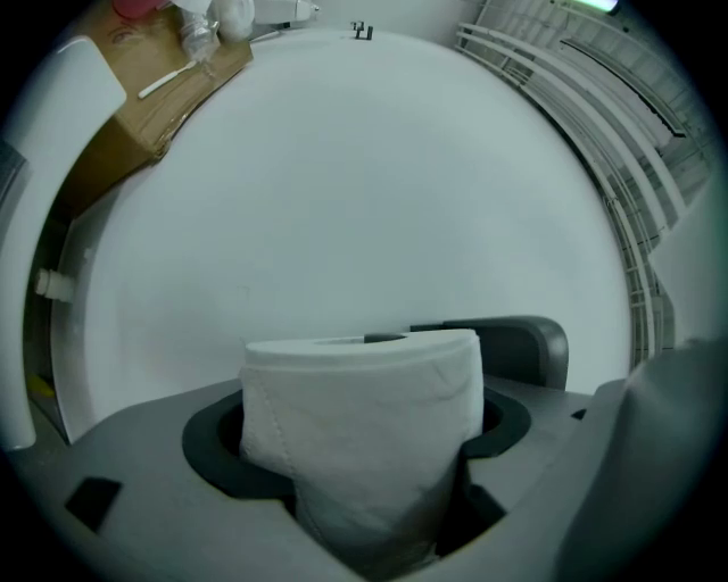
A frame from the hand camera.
[request] Quick sanity check: the point at (346, 193) more than 20 cm out from the camera?
[reply] No.
[request] Please report the distance between the lens and the point at (354, 290). (in centimetres) Answer in a sentence.
[reply] I'd estimate 13.9 cm.
[request] Check: the point at (360, 326) nearer than 6 cm to camera?
[reply] No.
[request] Which sits further from the lens, the point at (305, 260) or the point at (502, 204)? Answer in a sentence.
[reply] I think the point at (502, 204).
[request] What's the distance from my viewpoint to the point at (415, 258)? (in centimetres) Answer in a sentence.
[reply] It's about 15.3 cm away.
[request] What's the range from the camera to the point at (474, 154)? (in centimetres) Answer in a sentence.
[reply] That's 19.4 cm.
